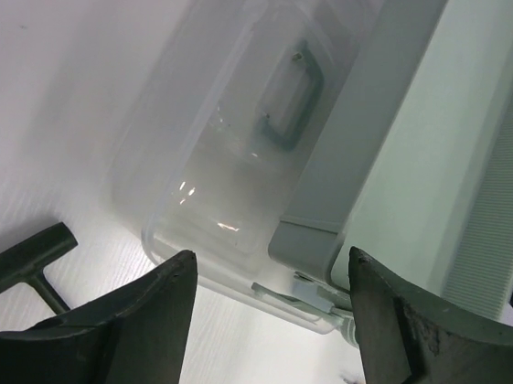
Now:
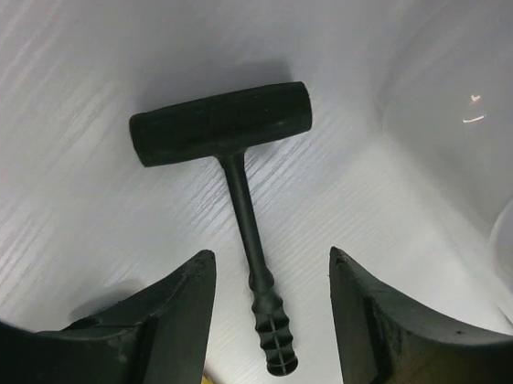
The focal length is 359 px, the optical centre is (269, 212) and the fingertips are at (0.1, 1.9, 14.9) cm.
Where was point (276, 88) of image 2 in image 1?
[47, 230]
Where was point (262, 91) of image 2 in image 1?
[39, 235]
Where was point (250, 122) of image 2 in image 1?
[36, 254]
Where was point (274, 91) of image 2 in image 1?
[46, 233]
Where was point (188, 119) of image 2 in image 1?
out of view
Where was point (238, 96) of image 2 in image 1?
[25, 243]
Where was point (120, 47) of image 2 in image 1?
out of view
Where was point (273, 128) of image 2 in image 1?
[53, 251]
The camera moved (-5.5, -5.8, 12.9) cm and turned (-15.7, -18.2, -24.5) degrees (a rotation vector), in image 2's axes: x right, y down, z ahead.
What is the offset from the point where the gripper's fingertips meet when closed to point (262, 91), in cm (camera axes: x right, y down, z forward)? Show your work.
Same point in image 1: (39, 235)
Lens distortion: too large to triangulate
Depth by eye: about 14.3 cm
Right of the camera = (x - centre x) * depth / focal length = (262 - 269) * 14.3 / 359 = -0.3 cm
Down from the camera = (y - centre y) * depth / focal length = (91 - 212) * 14.3 / 359 = -4.8 cm
Offset = (right, down, depth) - fingertips = (-0.3, -4.8, 14.3) - (0.1, 1.9, 14.9) = (-0.4, -6.7, -0.6) cm
If I closed now, would that point be between the fingertips? no
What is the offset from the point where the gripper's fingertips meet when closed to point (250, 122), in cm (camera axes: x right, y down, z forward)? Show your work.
Same point in image 1: (36, 254)
Lens distortion: small
With the camera's turn undone = (36, 254) rotated by (15.7, 18.2, 24.5) degrees = (189, 90)
Disparity in x = 189 - 250 = -61 px
Pixels from centre = 189 - 269 = -80 px
Depth = (focal length * move right - pixels from centre * move ahead) / disparity = (359 * (-5.5) - (-80) * 12.9) / (-61) = (-1974.5 - (-1032)) / (-61) = -942.5 / (-61) = 15.5 cm
Right of the camera = (x - centre x) * depth / focal length = (250 - 269) * 15.5 / 359 = -0.8 cm
Down from the camera = (y - centre y) * depth / focal length = (122 - 212) * 15.5 / 359 = -3.9 cm
Offset = (right, down, depth) - fingertips = (-0.8, -3.9, 15.5) - (0.1, 1.9, 14.9) = (-0.9, -5.8, 0.6) cm
If I closed now, would that point be between the fingertips? no
